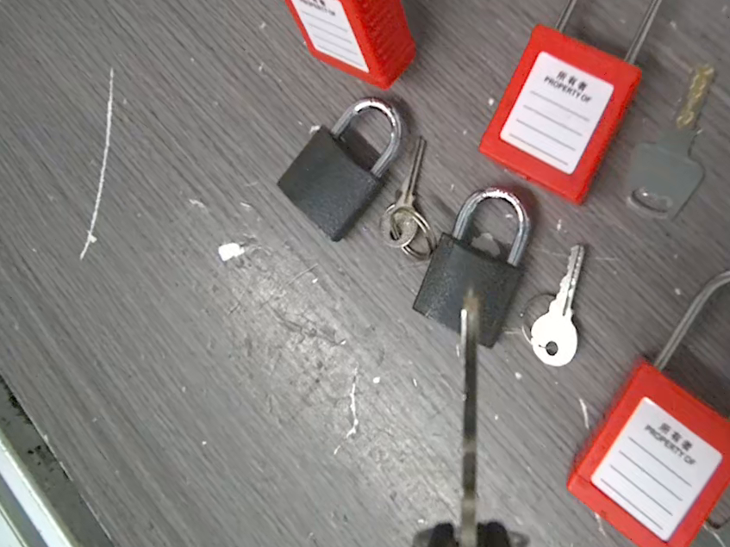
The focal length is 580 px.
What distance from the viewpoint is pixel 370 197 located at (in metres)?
0.219

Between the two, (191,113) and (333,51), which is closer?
(333,51)

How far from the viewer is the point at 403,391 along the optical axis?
0.222 metres

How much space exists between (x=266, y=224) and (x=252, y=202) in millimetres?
11

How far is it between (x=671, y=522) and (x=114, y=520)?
0.220m

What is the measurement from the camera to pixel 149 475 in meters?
0.266

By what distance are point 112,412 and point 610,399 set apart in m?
0.204

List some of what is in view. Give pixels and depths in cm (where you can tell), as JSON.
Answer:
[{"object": "small black padlock", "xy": [469, 273], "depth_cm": 19.9}, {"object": "key", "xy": [469, 413]}]

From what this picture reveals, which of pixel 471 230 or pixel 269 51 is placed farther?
pixel 269 51

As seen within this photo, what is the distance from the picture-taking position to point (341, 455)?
23.2 centimetres

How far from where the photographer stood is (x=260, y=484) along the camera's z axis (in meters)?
0.245

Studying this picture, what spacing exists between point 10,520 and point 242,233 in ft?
0.520

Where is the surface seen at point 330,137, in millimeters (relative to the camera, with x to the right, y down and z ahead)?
(-12, -48, 220)

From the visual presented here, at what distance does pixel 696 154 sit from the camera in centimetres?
18.0

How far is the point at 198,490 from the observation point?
0.256 metres

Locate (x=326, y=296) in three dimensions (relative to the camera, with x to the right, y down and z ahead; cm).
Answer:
(-1.4, 0.8, 23.4)

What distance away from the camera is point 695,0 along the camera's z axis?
0.179 m

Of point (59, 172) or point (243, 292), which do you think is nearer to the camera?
point (243, 292)
